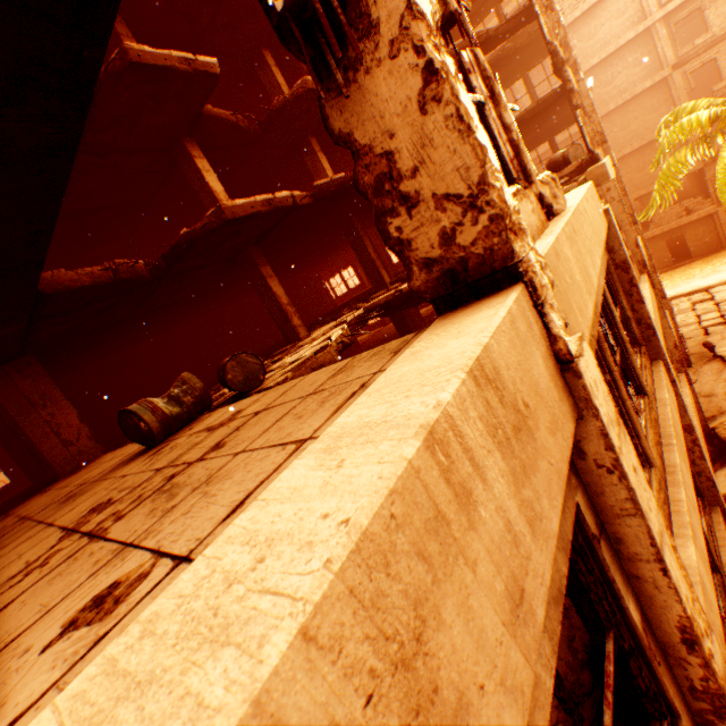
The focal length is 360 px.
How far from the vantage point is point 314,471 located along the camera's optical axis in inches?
36.5

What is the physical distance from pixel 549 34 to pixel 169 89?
9.72 metres

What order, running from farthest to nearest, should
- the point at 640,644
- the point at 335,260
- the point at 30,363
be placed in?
1. the point at 335,260
2. the point at 30,363
3. the point at 640,644

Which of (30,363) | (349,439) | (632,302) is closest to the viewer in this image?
(349,439)

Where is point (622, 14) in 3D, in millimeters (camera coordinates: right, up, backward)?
(16423, 22102, -23000)

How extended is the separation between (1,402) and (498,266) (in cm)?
1012

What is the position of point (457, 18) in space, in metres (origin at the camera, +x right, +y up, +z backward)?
(0.73, 2.66, -2.80)

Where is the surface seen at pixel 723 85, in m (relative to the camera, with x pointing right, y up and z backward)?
(21.95, 16.90, -22.12)

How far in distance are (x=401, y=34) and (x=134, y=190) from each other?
36.9ft

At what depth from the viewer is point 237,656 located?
493mm

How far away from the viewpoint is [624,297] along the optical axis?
5605mm

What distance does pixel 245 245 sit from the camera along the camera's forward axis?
9.26 m

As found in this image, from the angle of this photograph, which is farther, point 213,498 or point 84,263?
point 84,263

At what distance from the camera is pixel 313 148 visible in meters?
12.7

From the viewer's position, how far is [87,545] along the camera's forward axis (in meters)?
1.70

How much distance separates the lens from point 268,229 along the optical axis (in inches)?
356

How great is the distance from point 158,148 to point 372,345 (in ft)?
47.7

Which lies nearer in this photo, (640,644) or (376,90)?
(376,90)

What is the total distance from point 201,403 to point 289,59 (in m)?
14.6

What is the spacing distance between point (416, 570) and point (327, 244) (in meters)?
16.8

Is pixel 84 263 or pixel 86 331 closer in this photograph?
pixel 86 331

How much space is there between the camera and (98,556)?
1456 mm

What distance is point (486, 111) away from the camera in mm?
2936
